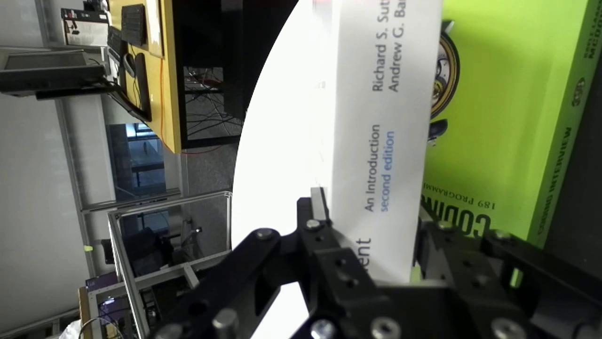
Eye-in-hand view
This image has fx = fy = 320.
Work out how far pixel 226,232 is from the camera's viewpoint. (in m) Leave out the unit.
2.893

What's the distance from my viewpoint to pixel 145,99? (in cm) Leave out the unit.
127.6

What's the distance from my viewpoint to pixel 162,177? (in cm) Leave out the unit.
387.6

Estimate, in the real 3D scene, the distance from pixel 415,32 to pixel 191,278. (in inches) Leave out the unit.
103.3

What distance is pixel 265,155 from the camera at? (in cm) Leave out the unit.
54.7

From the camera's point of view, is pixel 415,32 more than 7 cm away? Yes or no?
yes

